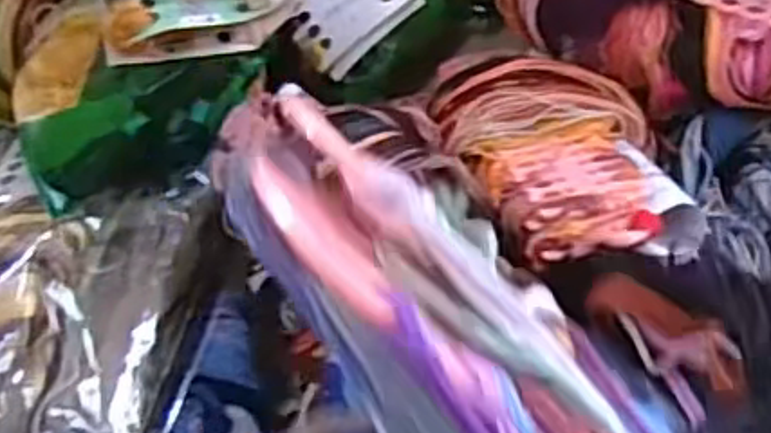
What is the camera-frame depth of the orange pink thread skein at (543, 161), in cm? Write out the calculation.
Edge pixels: (439, 147), (652, 147)
Physical size parallel to the image plane ~ 11.9 cm
Apparent size = 652 - 439 = 213 px
Focal length ~ 1030 px
Depth = focal length * physical size / apparent size = 1030 * 11.9 / 213 = 57.5 cm
